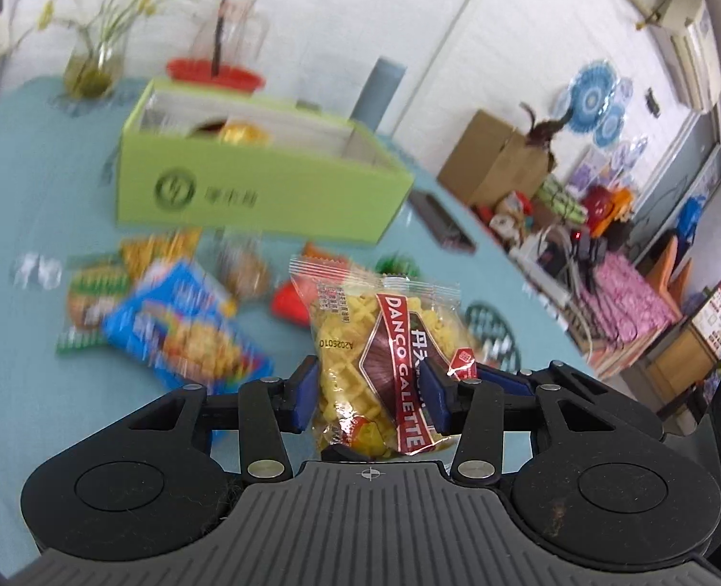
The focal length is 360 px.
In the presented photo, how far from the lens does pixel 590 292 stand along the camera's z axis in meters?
0.934

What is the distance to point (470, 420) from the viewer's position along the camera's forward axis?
7.9cm

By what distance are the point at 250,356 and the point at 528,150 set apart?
2.962ft

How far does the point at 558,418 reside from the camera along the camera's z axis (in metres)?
0.073

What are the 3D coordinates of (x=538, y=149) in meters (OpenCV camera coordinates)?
(0.476, -0.384, 0.818)

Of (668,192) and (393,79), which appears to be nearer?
(393,79)

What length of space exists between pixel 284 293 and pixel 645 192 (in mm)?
2304

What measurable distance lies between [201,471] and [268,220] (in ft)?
0.934

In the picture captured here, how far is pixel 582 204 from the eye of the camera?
53.93 inches

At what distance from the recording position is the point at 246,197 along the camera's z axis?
0.290m

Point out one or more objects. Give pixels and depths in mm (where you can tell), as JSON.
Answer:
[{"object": "red-based pitcher", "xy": [219, 62], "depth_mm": 498}, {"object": "blue cookie bag", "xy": [185, 326], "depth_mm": 181}, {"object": "teal cloth", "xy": [42, 183]}, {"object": "grey cylinder", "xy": [377, 92], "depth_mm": 586}, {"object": "green open box", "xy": [257, 186], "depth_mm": 287}]

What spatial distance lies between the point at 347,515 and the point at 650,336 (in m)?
1.821

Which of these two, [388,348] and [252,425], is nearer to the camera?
[252,425]

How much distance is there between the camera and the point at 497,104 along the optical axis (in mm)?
866

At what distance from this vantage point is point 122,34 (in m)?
0.360

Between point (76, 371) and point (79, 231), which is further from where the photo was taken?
point (79, 231)

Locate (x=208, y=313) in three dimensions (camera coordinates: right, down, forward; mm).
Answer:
(-89, 12, 195)

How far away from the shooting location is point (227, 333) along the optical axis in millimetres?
198
